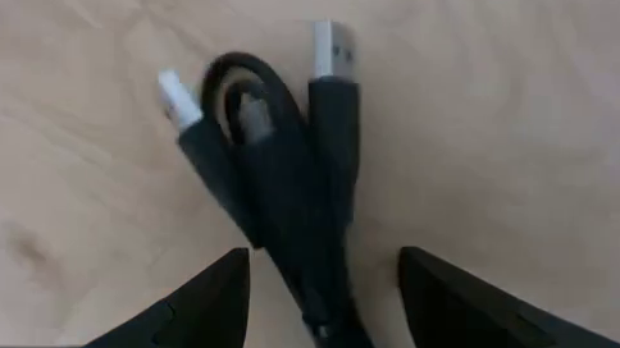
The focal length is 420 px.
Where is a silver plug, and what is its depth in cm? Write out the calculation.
Location: (334, 45)
Edge pixels: (334, 22), (334, 76)
Size in pixels = 76 − 22 = 54 px
True size ≈ 1.3 cm
Depth = focal length × true size ÷ size in pixels = 420 × 1.3 ÷ 54 = 10.1 cm
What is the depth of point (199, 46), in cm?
10.3
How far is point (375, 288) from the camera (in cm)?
11.0
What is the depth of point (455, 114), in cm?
9.7
